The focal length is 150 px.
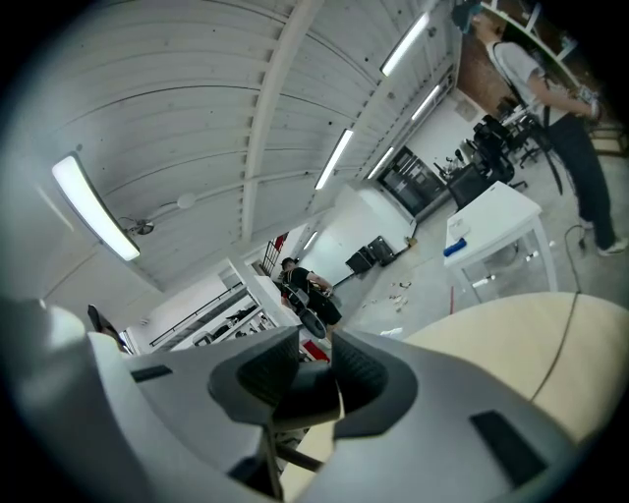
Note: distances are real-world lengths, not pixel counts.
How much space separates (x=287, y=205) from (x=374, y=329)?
10.055ft

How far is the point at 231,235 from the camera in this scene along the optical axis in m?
2.631

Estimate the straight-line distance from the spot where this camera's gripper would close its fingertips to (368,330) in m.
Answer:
2.558

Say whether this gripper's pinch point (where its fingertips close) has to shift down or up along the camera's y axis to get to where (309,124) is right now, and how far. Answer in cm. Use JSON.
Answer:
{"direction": "up", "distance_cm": 195.2}

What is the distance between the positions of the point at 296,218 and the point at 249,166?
7.775 feet

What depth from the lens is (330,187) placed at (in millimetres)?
3887

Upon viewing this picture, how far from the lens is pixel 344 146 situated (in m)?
2.025

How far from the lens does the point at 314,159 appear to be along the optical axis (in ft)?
8.364

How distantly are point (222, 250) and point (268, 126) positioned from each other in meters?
2.387

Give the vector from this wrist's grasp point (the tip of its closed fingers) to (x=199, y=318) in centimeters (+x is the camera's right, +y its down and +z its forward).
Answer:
(-165.1, 84.5, 156.7)

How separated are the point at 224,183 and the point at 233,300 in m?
1.789

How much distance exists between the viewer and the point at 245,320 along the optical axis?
6.346 feet

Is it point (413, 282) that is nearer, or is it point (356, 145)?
point (413, 282)

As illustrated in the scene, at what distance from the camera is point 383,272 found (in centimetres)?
414.1

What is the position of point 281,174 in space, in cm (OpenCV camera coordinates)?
(-58.0, -134.8, 224.9)

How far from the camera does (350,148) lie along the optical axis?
2970 mm

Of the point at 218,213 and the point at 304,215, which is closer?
the point at 218,213

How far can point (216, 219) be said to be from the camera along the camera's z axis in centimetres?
204.0

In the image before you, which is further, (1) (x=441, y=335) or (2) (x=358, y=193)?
(2) (x=358, y=193)

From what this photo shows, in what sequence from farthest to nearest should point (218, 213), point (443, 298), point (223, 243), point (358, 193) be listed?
1. point (358, 193)
2. point (223, 243)
3. point (218, 213)
4. point (443, 298)

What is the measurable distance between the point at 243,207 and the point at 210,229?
64.2 centimetres

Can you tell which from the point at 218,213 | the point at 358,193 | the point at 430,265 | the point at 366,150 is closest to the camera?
the point at 218,213

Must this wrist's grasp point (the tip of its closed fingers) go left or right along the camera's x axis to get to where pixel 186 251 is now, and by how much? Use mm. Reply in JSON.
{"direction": "left", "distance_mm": 2145}

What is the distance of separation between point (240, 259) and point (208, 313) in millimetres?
1215

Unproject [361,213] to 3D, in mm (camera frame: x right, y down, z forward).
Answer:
(1382, -1289, 4380)

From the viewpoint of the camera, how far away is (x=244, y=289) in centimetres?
224.3

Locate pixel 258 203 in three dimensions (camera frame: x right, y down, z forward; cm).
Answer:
(-105.4, -94.5, 253.3)
